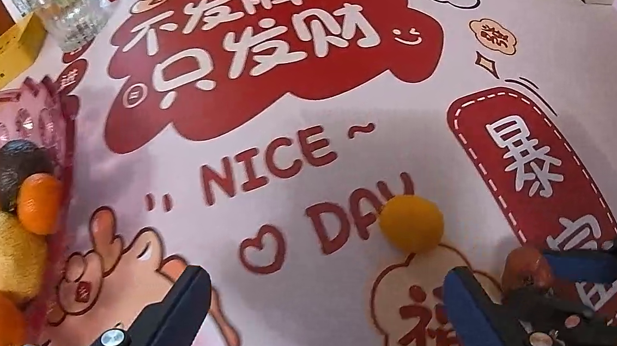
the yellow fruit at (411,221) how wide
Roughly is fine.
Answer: 4 cm.
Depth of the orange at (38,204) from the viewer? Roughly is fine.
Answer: 15 cm.
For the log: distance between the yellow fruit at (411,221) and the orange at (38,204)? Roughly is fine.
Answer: 22 cm.
